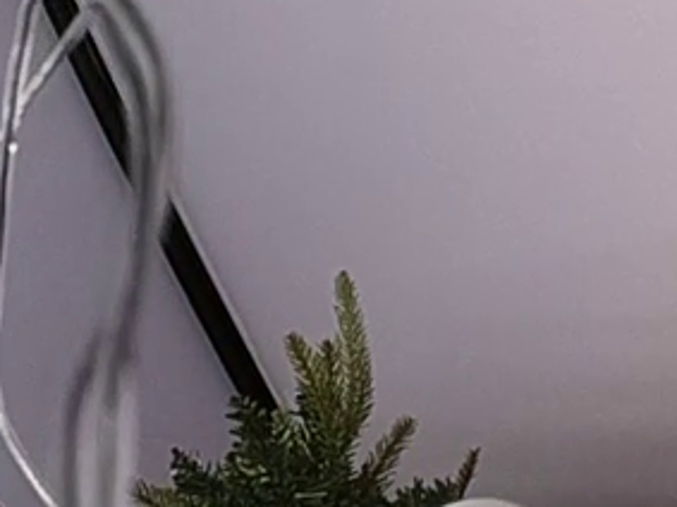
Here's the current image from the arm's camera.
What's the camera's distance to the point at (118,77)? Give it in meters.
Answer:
Around 0.992 m.
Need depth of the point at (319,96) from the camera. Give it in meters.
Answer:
0.785 m.
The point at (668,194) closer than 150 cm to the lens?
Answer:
Yep.
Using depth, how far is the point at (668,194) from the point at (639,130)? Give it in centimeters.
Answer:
Estimated: 5.7 cm.
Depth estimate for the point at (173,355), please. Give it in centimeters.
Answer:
104.5 cm from the camera.
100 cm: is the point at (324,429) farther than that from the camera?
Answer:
Nope.
